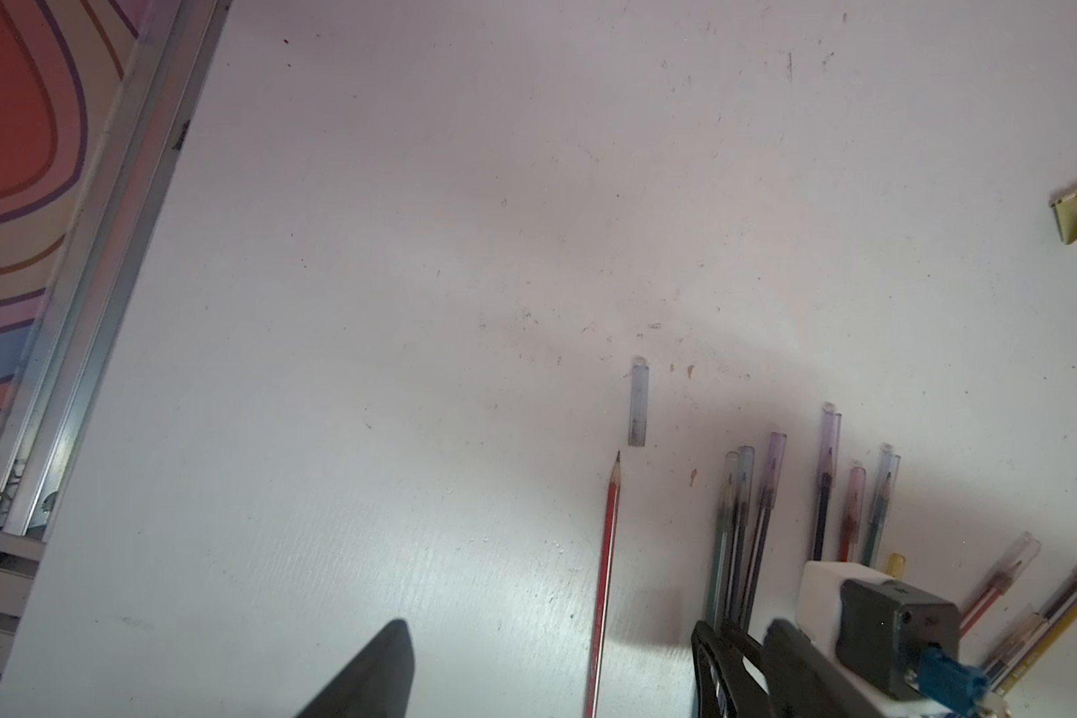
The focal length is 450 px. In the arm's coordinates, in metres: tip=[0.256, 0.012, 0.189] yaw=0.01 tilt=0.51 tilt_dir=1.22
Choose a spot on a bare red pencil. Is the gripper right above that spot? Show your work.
Bare red pencil: at (613, 488)
Going straight down, the gripper lands at: (529, 485)
Error right in the picture ≈ 0.051 m
Error up in the picture ≈ -0.003 m
Picture right, in the arm's axes = (cos(yaw), sin(yaw)) = (cos(0.01), sin(0.01)) = (1.000, 0.010)
Picture up, in the arm's axes = (-sin(yaw), cos(yaw)) = (-0.010, 1.000)
Move = error right × picture right + error up × picture up = 0.051 × (1.000, 0.010) + (-0.003) × (-0.010, 1.000) = (0.051, -0.002) m
Target = tip + move = (0.256, 0.012) + (0.051, -0.002) = (0.307, 0.010) m
Distance to move = √(0.051² + (-0.002)²) = 0.051 m
Lined up (within 0.02 m)? 0.051 ≥ 0.02, so no
